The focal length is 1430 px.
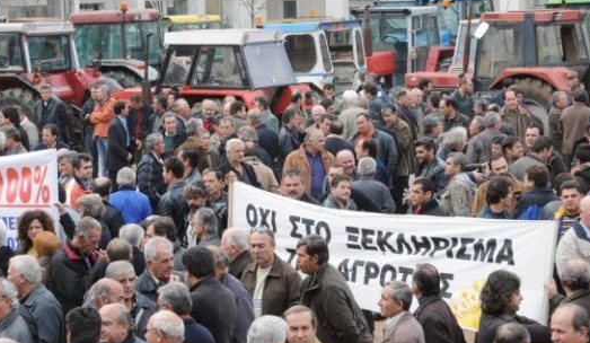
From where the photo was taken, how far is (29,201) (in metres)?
11.5

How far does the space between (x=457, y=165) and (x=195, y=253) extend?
4429mm

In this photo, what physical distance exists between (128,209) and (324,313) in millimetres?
3605

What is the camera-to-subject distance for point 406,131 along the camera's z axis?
1664 centimetres

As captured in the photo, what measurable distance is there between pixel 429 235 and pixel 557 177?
9.63ft

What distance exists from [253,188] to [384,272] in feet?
4.92

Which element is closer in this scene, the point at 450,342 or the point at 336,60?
the point at 450,342

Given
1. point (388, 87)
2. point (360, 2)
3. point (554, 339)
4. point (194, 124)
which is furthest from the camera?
point (360, 2)

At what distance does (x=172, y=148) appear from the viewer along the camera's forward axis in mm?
16256

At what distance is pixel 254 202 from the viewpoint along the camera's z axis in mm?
11320

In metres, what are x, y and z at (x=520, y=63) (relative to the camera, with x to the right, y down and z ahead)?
(3.66, -1.75, 23.31)

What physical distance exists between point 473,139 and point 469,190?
2.84 meters

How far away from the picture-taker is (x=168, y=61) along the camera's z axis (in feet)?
72.4

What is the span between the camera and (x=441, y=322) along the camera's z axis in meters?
8.33

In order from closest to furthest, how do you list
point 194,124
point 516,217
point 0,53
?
1. point 516,217
2. point 194,124
3. point 0,53

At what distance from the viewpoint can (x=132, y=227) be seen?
33.4 ft

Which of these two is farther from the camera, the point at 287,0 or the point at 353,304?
the point at 287,0

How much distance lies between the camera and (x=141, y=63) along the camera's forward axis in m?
27.0

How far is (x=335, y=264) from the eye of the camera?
10518mm

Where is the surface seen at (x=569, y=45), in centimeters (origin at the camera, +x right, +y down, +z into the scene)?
(454, -208, 2382)

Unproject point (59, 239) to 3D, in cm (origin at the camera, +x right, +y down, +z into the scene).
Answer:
(-176, 51, 1061)

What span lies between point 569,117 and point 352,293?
806 cm

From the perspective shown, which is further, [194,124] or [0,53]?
[0,53]
